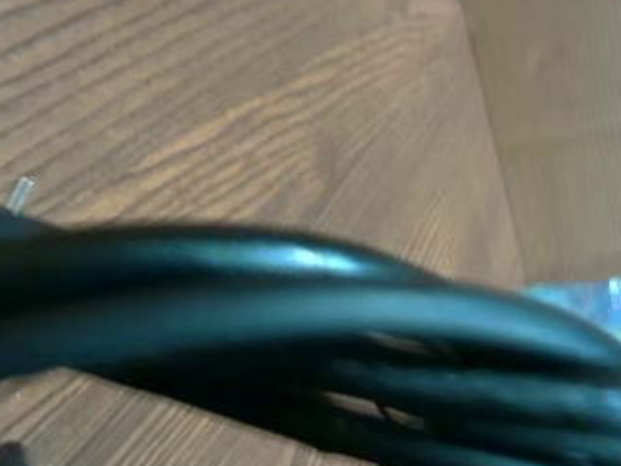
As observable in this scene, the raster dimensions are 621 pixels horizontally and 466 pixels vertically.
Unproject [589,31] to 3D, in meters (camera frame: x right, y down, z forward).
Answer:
(0.323, -0.236, 0.801)

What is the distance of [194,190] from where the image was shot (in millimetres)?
277

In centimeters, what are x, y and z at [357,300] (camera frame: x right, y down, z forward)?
(0.4, 0.6, 5.9)

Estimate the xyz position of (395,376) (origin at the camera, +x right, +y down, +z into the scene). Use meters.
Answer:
(0.008, 0.015, 0.065)

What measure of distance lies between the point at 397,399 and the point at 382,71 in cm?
49.0

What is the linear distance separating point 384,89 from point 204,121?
269 mm

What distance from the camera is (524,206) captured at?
2.998 ft

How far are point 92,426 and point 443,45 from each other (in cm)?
63.0

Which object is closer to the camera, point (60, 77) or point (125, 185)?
point (60, 77)

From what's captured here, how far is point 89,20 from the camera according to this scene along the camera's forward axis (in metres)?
0.233

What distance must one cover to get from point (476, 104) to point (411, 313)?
0.804 meters

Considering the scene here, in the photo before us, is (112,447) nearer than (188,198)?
Yes

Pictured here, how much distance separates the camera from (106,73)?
23.6cm

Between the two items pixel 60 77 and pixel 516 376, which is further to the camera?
pixel 60 77

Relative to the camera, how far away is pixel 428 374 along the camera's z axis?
0.065 m

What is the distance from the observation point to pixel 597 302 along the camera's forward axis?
96.3cm

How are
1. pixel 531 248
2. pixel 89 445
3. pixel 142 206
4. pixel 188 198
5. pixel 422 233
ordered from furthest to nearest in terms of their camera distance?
1. pixel 531 248
2. pixel 422 233
3. pixel 188 198
4. pixel 142 206
5. pixel 89 445

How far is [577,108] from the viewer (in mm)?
839

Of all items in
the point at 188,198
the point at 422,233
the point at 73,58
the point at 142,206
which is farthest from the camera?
the point at 422,233

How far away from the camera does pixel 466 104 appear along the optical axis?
0.780m

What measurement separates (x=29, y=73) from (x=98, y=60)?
0.119 feet

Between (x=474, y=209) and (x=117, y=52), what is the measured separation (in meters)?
0.554

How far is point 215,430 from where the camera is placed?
10.42 inches
